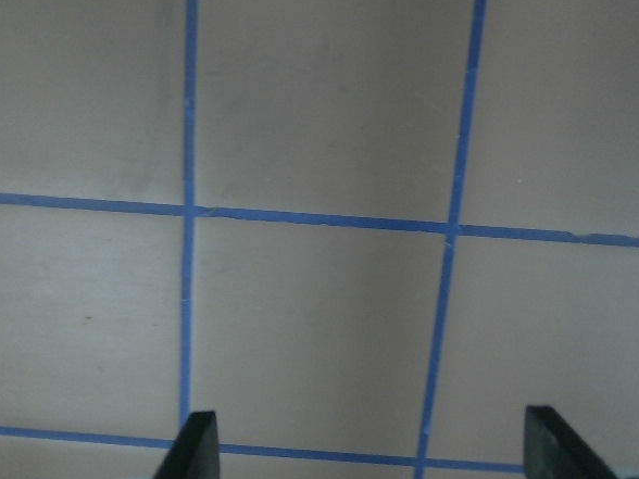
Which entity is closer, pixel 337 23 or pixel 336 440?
pixel 337 23

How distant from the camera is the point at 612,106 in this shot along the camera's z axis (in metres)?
0.422

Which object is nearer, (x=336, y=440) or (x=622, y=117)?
(x=622, y=117)

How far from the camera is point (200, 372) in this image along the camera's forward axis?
0.493 m

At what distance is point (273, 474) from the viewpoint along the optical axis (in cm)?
51.4

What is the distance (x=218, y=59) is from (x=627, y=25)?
1.116 ft

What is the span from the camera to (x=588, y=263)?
1.484 ft

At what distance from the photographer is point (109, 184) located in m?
0.457

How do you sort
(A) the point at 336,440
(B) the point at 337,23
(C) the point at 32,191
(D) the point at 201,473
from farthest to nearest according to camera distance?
(A) the point at 336,440
(C) the point at 32,191
(B) the point at 337,23
(D) the point at 201,473

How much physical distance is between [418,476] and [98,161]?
0.431 m

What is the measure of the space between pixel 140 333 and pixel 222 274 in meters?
0.101

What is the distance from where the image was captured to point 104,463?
0.520m

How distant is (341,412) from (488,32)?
1.214 ft

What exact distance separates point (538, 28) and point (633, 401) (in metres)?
0.359

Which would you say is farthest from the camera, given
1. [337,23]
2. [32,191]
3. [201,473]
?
[32,191]

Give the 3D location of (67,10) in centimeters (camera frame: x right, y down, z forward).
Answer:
(-21.1, -19.3, 42.6)

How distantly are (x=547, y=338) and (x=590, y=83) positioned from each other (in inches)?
9.08

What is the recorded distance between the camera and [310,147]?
44.1 cm

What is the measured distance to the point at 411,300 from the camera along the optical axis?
1.533 feet

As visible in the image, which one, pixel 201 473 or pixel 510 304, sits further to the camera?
pixel 510 304

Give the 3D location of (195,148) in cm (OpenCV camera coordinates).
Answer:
(-10.9, -8.0, 44.6)

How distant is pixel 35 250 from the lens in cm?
47.3

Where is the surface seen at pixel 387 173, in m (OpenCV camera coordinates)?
(0.060, -0.058, 0.443)
